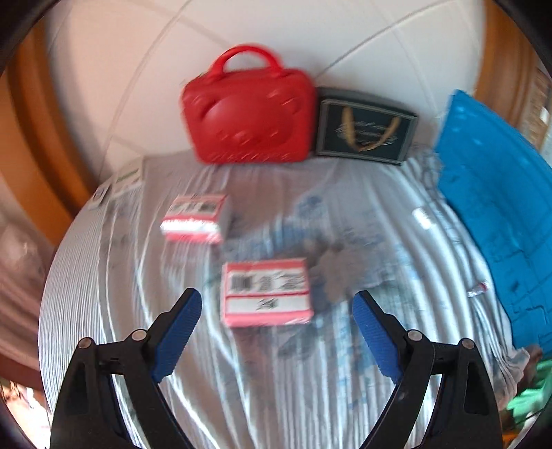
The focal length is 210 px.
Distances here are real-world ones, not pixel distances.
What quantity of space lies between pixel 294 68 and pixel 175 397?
753 millimetres

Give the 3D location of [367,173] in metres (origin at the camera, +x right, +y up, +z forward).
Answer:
(0.247, 0.161, 0.513)

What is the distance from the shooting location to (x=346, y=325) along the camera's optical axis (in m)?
0.288

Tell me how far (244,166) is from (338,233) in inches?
11.52

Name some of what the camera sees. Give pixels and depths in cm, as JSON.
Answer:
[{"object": "striped cloth", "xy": [345, 380], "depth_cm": 23.5}, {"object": "pink-and-white box", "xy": [266, 292], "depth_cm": 27.4}, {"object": "gold emblem", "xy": [366, 128], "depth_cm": 46.2}, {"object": "red bear-faced case", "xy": [248, 114], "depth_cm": 37.8}]

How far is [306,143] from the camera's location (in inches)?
17.88

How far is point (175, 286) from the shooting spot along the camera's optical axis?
325 mm

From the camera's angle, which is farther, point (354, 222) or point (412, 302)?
point (354, 222)

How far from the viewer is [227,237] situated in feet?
1.283

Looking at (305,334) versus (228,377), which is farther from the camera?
(305,334)

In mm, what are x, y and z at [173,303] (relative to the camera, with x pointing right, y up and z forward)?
(-166, -114, 308)

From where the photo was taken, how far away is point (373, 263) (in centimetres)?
35.3

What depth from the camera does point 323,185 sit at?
0.479 meters

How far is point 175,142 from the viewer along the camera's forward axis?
565mm

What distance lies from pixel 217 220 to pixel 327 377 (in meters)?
0.295

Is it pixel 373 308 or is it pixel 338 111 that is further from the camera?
pixel 338 111

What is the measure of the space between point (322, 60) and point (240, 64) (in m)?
0.224

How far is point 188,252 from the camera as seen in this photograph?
0.369m
